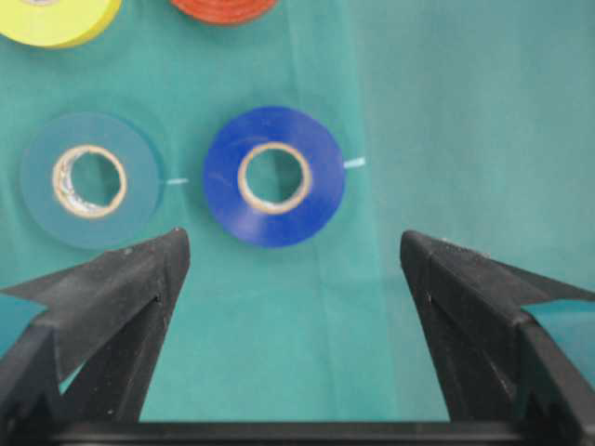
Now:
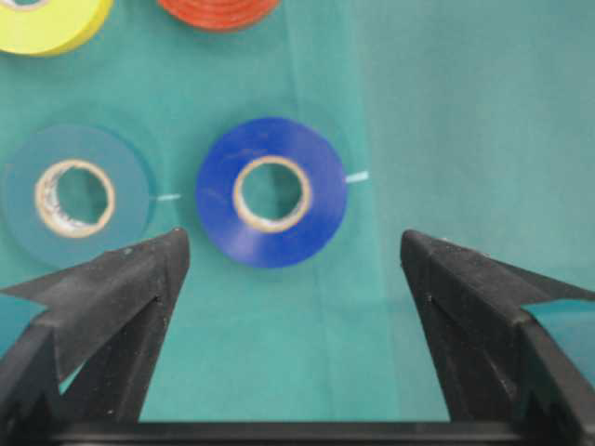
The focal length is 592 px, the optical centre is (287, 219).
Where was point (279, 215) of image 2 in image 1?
[281, 198]
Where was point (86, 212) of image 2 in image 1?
[100, 195]
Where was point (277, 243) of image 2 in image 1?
[279, 224]
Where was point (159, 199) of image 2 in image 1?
[168, 183]
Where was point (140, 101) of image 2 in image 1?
[150, 91]
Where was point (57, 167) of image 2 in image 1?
[72, 152]
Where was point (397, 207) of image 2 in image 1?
[392, 192]
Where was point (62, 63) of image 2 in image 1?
[76, 55]
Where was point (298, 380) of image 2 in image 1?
[298, 354]
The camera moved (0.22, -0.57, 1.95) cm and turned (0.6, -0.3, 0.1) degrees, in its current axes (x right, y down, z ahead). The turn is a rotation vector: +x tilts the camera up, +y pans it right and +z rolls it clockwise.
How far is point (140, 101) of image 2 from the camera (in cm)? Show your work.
Match in image 1: (150, 91)
Lens distortion: small
With the camera's turn undone = (150, 91) rotated by (-0.6, 0.3, -0.1) degrees = (153, 98)
Shift in x = 153 - 140 = 13 px
Pixels from centre = 153 - 287 = -134 px
Depth = (focal length * move right - pixels from centre * move ahead) / shift = (592 * 0.22 - (-134) * 1.95) / 13 = (130.24 - (-261.3)) / 13 = 391.54 / 13 = 30.1 cm
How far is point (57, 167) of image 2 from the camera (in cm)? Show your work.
Match in image 1: (72, 152)
Lens distortion: small
With the camera's turn undone = (72, 152) rotated by (-0.6, 0.3, -0.1) degrees = (76, 159)
Shift in x = 76 - 57 = 19 px
Pixels from centre = 76 - 287 = -211 px
Depth = (focal length * move right - pixels from centre * move ahead) / shift = (592 * 0.22 - (-211) * 1.95) / 19 = (130.24 - (-411.45)) / 19 = 541.69 / 19 = 28.5 cm
